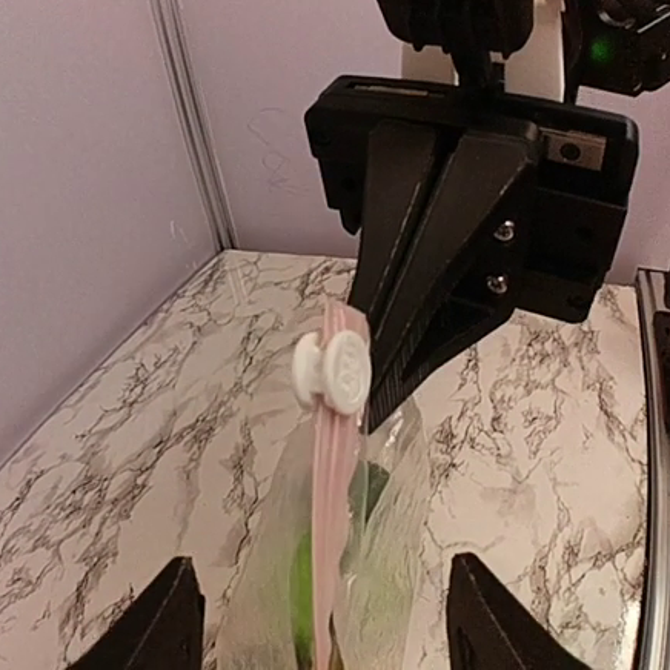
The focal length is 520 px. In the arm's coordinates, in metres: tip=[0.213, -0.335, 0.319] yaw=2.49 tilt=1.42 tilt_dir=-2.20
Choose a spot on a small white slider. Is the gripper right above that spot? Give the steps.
Small white slider: at (334, 374)
Spot straight below the gripper: (323, 580)
Error right in the image ≈ 0.008 m
Error up in the image ≈ 0.022 m
Image right, in the arm's axes = (cos(yaw), sin(yaw)) = (cos(2.49), sin(2.49)) = (-0.795, 0.606)
Image up, in the arm's axes = (-sin(yaw), cos(yaw)) = (-0.606, -0.795)
Move = error right × image right + error up × image up = 0.008 × (-0.795, 0.606) + 0.022 × (-0.606, -0.795) = (-0.020, -0.013) m
Target = tip + move = (0.213, -0.335) + (-0.020, -0.013) = (0.193, -0.348) m
Length of the move = √((-0.020)² + (-0.013)²) = 0.024 m
Lined up (within 0.02 m)? 0.024 ≥ 0.02, so no
